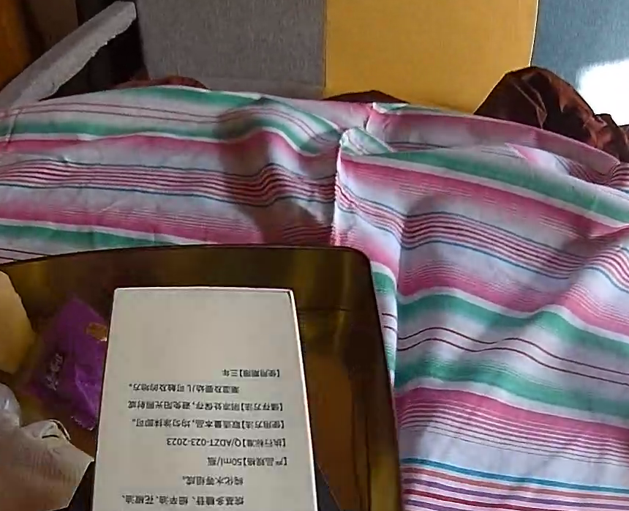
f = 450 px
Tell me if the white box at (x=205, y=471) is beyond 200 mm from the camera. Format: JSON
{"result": false}
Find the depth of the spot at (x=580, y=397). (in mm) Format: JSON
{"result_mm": 227}
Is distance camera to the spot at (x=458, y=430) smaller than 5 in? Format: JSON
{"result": false}
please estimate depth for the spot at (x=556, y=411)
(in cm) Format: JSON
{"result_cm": 22.0}
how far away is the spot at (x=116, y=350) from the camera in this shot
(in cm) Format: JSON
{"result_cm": 9.9}
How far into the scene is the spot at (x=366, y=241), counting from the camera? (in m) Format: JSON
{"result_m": 0.271}
